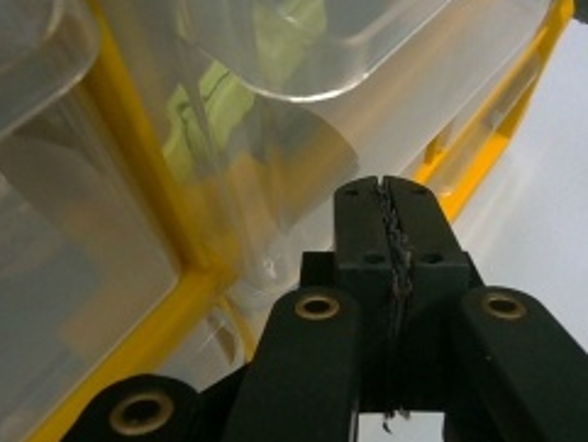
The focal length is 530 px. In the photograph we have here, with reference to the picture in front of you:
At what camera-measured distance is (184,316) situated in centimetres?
11.4

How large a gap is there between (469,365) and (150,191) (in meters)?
0.057

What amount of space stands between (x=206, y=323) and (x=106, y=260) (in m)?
0.030

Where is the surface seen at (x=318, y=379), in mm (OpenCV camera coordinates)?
(3, 18, 62)

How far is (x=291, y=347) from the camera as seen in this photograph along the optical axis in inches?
2.68

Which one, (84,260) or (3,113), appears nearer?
(3,113)

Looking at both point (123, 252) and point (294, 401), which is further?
point (123, 252)

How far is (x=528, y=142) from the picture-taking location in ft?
1.270

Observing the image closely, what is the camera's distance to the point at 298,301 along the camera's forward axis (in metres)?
0.078

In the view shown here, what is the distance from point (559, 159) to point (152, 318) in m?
0.357

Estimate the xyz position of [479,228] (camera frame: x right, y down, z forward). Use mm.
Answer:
(127, 5, 355)

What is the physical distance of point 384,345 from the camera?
0.278ft

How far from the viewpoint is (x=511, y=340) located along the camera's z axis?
0.067m

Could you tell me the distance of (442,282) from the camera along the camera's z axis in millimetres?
82

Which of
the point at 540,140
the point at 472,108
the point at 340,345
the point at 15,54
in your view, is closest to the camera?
the point at 15,54

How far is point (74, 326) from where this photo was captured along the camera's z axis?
3.74 inches

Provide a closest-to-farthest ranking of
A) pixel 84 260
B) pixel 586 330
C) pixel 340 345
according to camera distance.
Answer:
pixel 340 345 < pixel 84 260 < pixel 586 330

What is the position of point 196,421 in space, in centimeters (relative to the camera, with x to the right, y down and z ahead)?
(-1.1, 2.3, 6.1)

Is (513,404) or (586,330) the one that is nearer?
(513,404)

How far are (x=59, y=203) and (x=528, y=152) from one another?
1.221ft

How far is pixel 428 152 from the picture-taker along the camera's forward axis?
232 mm

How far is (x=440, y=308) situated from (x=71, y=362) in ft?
0.220
